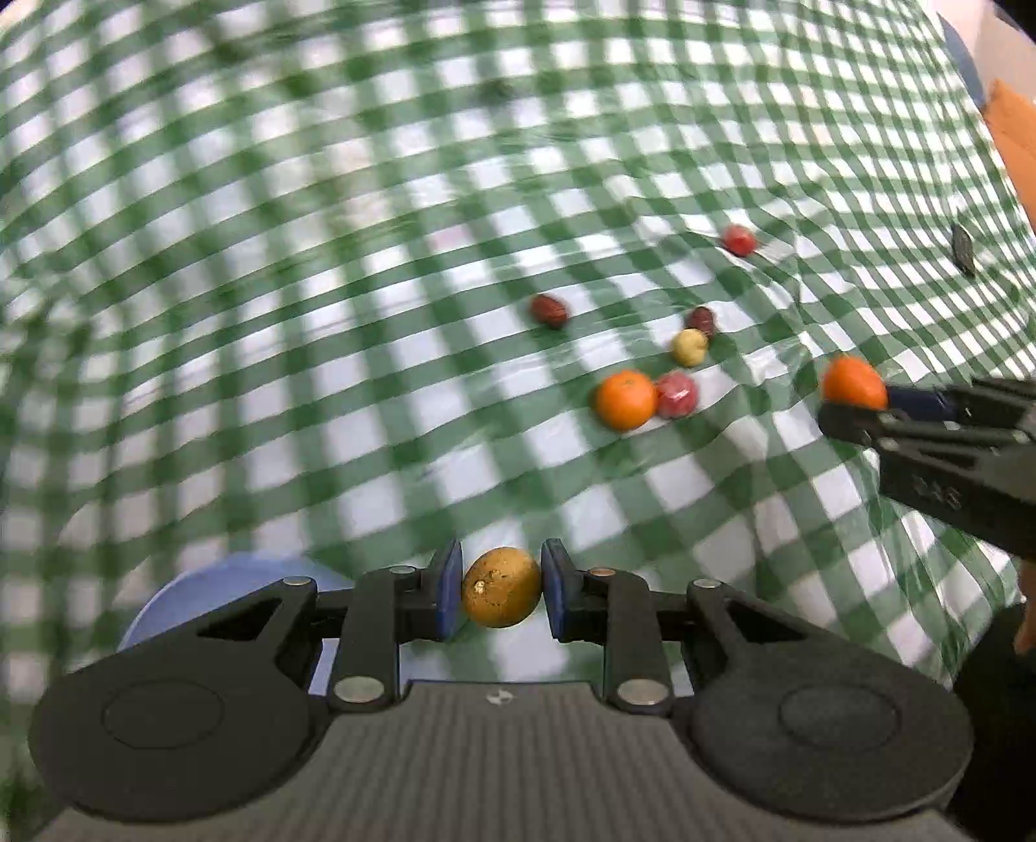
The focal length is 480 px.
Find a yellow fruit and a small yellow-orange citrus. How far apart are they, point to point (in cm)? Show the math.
Yellow fruit: at (689, 346), depth ≈ 32.7 cm
Small yellow-orange citrus: at (502, 586), depth ≈ 12.4 cm
Gap across the image ≈ 17.0 cm
Depth gap = 32.7 - 12.4 = 20.3 cm
Straight-line distance = √(gap across the image² + depth gap²) = √(17.0² + 20.3²) = 26.5 cm
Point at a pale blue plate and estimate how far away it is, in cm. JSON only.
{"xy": [213, 586], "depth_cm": 23.4}
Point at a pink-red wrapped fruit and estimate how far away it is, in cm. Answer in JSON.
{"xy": [676, 394], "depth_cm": 30.0}
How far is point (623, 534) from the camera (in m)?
0.267
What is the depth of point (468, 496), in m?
0.287
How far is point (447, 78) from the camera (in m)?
0.377
